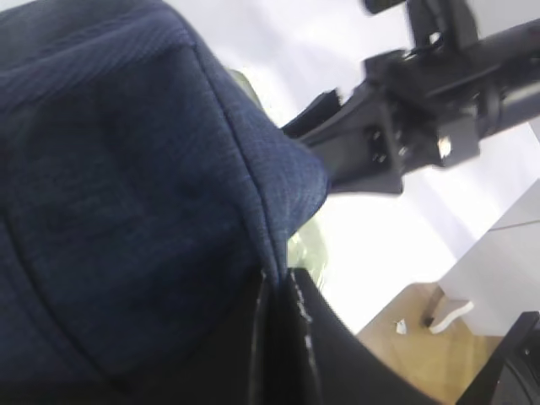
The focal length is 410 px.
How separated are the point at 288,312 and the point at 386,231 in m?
0.470

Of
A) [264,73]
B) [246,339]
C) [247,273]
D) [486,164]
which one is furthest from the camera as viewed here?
[486,164]

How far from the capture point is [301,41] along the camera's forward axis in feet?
1.758

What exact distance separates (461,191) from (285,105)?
12.80 inches

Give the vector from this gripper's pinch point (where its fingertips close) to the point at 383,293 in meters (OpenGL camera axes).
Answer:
(0.138, -0.097, -0.394)

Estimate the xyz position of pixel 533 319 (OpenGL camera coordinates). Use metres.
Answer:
(0.399, -0.198, -0.633)

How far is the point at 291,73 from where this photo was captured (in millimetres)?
514

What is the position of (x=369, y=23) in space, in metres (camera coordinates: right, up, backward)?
(0.146, 0.243, -0.613)

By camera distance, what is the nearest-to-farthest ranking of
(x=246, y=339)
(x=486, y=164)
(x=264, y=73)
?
(x=246, y=339) < (x=264, y=73) < (x=486, y=164)

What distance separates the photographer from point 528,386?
58.5 centimetres

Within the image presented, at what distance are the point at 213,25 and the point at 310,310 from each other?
0.443 meters

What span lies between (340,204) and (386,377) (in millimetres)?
452

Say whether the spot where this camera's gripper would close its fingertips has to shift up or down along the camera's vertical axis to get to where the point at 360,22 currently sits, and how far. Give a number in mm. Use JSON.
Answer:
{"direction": "up", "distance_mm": 272}

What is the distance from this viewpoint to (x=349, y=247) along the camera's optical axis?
1.664 ft

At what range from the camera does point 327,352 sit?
76 mm

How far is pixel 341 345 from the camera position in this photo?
0.078 metres

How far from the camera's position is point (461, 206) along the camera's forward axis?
0.629m

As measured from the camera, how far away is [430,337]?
5.122ft

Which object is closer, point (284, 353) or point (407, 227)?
point (284, 353)

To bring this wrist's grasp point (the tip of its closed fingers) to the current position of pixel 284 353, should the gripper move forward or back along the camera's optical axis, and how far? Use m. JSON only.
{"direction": "back", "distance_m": 0.024}

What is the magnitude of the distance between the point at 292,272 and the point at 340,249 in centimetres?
40.0

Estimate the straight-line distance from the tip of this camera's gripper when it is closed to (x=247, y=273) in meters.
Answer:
0.016

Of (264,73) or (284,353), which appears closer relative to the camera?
(284,353)

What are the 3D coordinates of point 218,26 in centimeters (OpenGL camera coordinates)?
(-5.9, 18.6, -47.7)

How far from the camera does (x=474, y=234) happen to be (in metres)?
0.627

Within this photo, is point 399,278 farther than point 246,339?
Yes

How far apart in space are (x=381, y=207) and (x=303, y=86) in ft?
0.614
